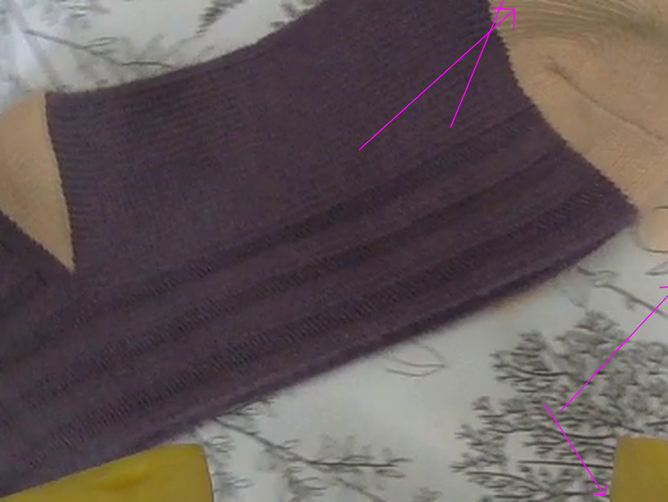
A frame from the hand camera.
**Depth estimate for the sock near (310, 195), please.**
about 16.5cm

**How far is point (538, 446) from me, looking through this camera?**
about 15.1cm

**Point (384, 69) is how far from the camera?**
about 16.4cm

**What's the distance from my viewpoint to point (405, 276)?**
about 15.7cm

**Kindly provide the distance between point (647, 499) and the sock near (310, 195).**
about 10.5cm

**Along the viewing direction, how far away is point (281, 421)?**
about 16.7cm

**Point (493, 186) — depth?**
about 15.5cm

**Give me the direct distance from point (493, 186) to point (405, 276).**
about 2.9cm

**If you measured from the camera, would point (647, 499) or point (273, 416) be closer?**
point (647, 499)

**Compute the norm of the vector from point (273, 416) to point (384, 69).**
about 8.7cm

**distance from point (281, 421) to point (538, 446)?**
about 5.9cm

